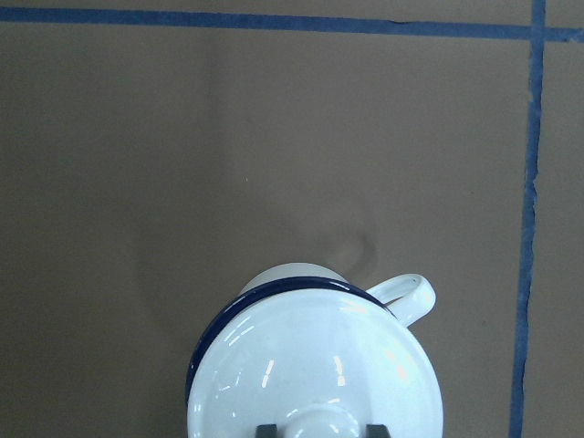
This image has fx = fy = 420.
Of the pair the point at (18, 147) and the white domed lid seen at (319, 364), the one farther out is the point at (18, 147).
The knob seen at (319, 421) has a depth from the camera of 14 cm.
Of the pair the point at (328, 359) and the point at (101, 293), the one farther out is the point at (101, 293).
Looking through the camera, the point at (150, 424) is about 30 cm away.
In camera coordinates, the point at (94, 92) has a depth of 29 cm.
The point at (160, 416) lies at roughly 30 cm from the camera.
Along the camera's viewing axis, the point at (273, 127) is 29 cm out.
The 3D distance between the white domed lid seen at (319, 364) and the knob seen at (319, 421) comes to 2 cm.
